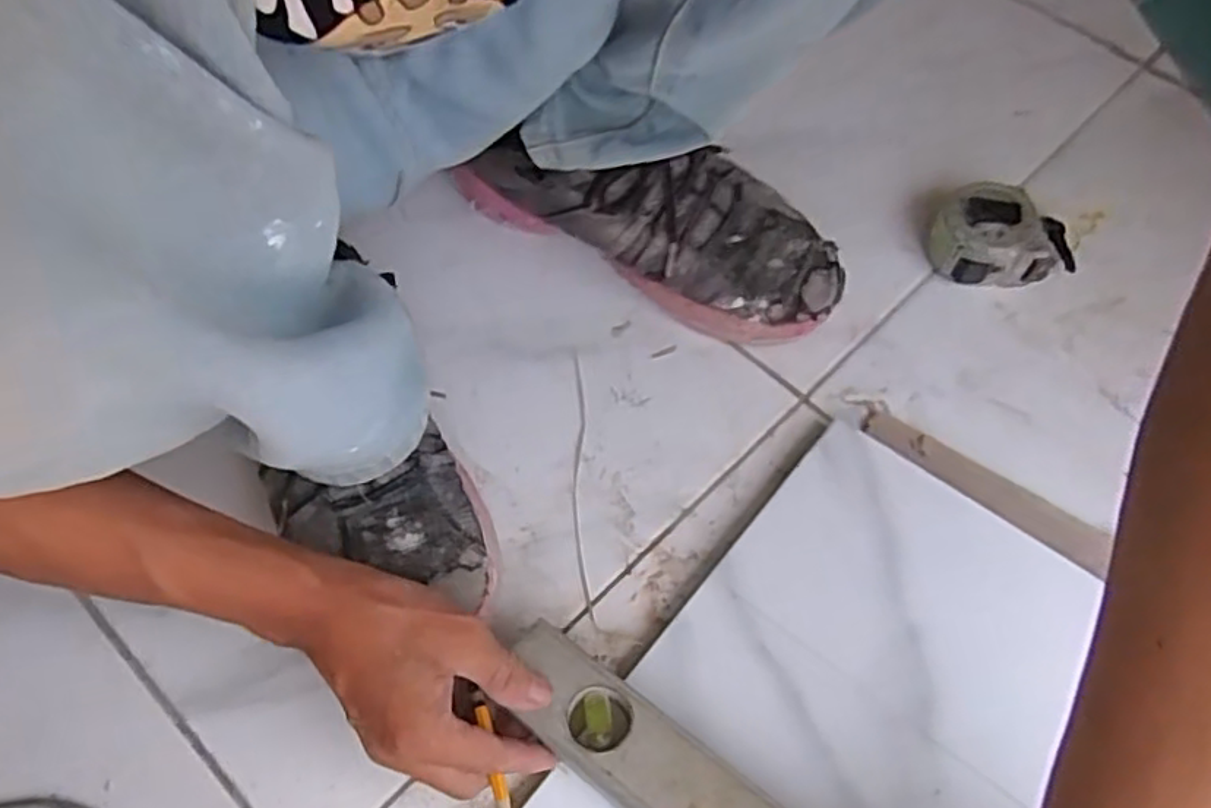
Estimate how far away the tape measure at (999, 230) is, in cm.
55.1
